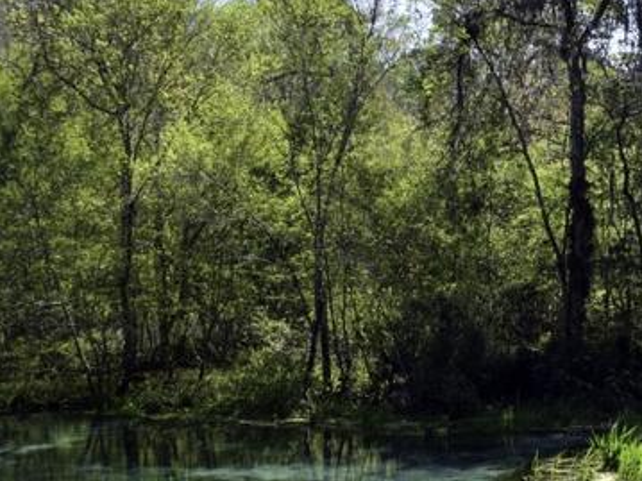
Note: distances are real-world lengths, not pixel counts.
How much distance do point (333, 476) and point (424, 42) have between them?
9.90m

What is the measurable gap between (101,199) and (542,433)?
36.1 feet

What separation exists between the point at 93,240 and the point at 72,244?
0.47 m

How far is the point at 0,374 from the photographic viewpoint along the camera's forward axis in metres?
28.3

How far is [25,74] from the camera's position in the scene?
27.8 meters

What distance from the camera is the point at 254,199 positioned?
26.5m

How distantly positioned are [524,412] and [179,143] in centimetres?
897

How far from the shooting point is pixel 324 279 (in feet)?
84.2

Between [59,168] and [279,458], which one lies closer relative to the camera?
[279,458]

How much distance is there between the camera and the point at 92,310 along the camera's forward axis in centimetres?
2793

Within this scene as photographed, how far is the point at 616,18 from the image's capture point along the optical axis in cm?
2303

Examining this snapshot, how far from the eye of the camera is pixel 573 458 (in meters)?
17.9

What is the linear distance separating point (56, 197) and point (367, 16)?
295 inches

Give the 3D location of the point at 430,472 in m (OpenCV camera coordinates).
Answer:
(1.55, 3.29, 18.19)

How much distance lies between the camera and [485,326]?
23.3 m

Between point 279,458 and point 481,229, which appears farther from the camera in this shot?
point 481,229

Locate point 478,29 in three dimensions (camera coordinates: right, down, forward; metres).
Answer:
(2.91, -3.89, 23.83)

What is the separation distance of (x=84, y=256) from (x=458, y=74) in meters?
8.95

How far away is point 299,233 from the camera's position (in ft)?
87.0

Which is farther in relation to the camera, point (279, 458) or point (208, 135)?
point (208, 135)

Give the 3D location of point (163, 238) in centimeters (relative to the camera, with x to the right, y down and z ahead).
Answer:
(-332, -3, 2786)
